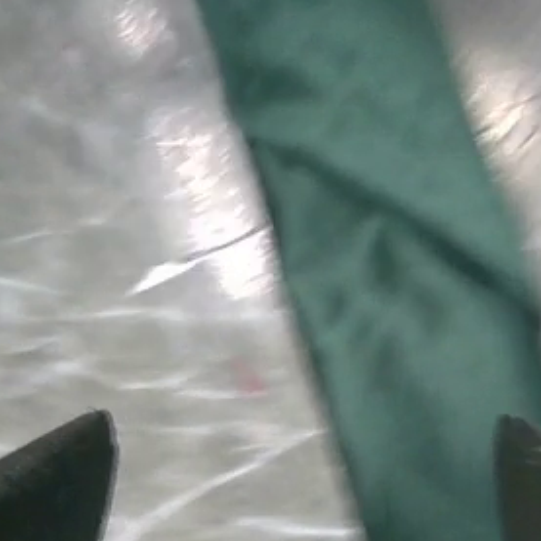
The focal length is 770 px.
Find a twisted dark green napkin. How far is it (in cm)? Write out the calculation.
Position in the image: (411, 286)
Opposite edges: (278, 238), (487, 171)
Size in pixels = √((487 − 278)² + (238 − 171)²) = 219 px
Real size ≈ 7.4 cm
Distance = focal length × real size ÷ size in pixels = 770 × 7.4 ÷ 219 = 26.0 cm
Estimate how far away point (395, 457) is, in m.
0.26
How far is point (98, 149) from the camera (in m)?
0.30
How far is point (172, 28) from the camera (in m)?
0.29
